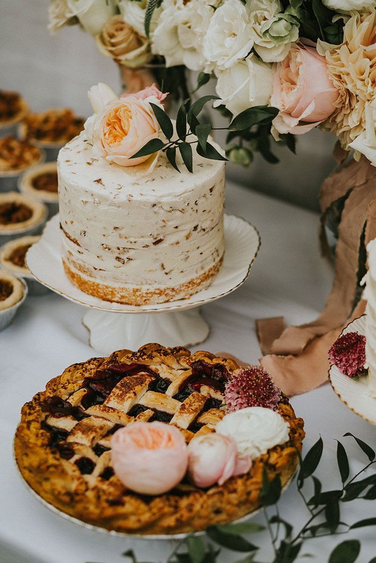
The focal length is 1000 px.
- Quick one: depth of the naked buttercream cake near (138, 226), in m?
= 0.949
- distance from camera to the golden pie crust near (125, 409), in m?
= 0.893
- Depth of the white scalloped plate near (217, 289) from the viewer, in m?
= 1.020
